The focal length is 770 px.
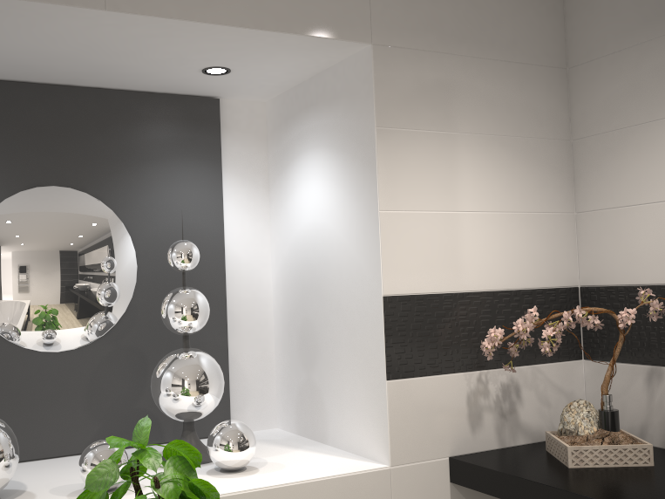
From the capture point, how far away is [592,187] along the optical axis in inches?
116

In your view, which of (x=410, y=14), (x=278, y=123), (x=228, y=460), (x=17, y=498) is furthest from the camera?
(x=278, y=123)

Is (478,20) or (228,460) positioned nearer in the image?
(228,460)

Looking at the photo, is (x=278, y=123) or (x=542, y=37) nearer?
(x=542, y=37)

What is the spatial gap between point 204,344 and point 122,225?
1.90ft

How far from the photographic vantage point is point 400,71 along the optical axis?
2.65 meters

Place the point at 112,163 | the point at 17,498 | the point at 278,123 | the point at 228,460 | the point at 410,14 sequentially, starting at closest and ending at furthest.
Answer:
the point at 17,498 → the point at 228,460 → the point at 410,14 → the point at 112,163 → the point at 278,123

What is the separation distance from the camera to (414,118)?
2.67m

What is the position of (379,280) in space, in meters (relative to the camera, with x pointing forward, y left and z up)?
(2.58, -0.16, -0.10)

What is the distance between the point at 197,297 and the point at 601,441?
4.65ft

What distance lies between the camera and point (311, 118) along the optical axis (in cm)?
297

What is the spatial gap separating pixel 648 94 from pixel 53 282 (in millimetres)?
2208

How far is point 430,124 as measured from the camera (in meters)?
2.70

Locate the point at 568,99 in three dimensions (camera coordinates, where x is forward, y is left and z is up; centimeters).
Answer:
(304, -91, 58)

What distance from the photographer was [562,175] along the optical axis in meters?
3.00

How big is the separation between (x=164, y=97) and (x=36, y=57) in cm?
63

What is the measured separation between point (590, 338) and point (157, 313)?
166cm

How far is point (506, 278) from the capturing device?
2831mm

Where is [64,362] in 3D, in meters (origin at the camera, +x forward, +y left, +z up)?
(2.82, 1.00, -0.42)

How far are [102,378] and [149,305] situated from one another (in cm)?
33

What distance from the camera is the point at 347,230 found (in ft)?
9.03

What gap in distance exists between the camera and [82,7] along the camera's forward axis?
2.12 m

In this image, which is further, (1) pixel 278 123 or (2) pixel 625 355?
(1) pixel 278 123
